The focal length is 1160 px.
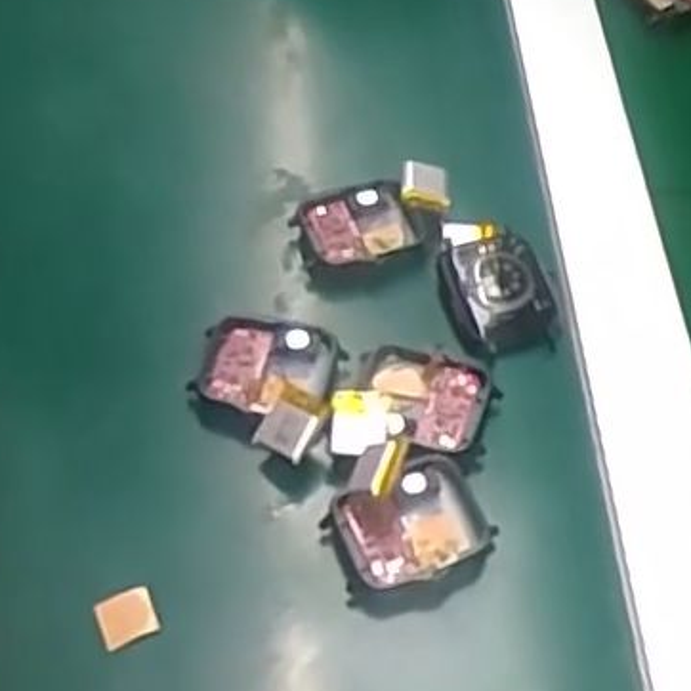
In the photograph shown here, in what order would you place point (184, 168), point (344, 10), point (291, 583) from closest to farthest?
point (291, 583), point (184, 168), point (344, 10)

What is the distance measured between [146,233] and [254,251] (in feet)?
0.148

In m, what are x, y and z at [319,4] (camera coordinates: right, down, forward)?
(-0.014, -0.178, 0.597)

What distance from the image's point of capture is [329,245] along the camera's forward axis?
419 millimetres

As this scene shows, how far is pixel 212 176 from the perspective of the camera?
0.455 metres

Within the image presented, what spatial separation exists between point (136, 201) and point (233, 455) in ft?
0.404

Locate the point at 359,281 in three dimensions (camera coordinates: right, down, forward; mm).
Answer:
(5, -24, 425)

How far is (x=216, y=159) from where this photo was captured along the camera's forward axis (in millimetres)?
462

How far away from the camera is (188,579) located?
0.356m

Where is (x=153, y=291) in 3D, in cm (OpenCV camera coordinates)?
(-6.9, -2.0, 42.1)

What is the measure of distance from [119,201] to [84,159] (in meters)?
0.031

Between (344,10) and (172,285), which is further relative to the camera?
(344,10)

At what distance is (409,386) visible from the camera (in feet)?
1.256

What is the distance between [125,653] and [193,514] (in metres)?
0.047

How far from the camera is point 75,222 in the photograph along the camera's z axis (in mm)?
450

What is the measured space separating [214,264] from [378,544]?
129mm

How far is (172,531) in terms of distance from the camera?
366 mm

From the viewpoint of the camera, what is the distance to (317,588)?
35.4 centimetres

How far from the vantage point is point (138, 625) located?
345mm

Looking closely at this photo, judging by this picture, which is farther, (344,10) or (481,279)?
(344,10)

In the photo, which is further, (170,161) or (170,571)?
(170,161)

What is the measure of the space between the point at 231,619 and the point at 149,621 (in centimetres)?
2.3

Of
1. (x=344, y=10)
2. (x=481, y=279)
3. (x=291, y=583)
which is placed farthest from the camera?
(x=344, y=10)
